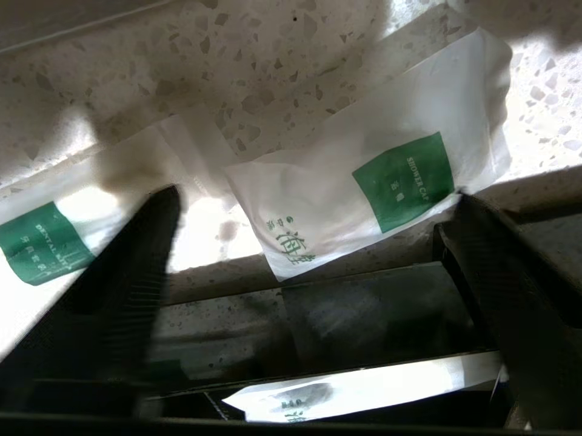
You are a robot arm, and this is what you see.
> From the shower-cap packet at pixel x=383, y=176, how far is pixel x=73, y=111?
About 9.3 cm.
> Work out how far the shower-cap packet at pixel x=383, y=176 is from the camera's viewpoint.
About 11.9 cm.
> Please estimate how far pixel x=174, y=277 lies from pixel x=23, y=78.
About 8.8 cm.
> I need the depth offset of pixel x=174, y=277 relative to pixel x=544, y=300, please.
About 7.4 cm.
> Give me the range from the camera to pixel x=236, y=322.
About 16.5 cm.
